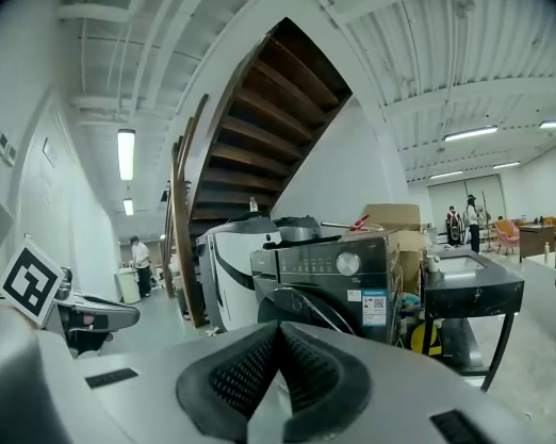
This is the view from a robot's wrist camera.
Less than 100cm from the camera: is that where pixel (140, 302) is? Answer yes or no.
No
Less than 20cm from the camera: is that where pixel (372, 263) is? Answer yes or no.
No
Less than 40cm from the camera: is that where pixel (301, 273) is? Answer yes or no.
No
Less than 100cm from the camera: is that where pixel (184, 313) is? Answer yes or no.
No
Less than 100cm from the camera: is that where pixel (387, 130) is? Answer yes or no.
No
Less than 75cm from the camera: is that where pixel (191, 111) is? Answer yes or no.
No
I need the actual distance from pixel (387, 130) to pixel (140, 302), not the on-screen one.
roughly 637cm
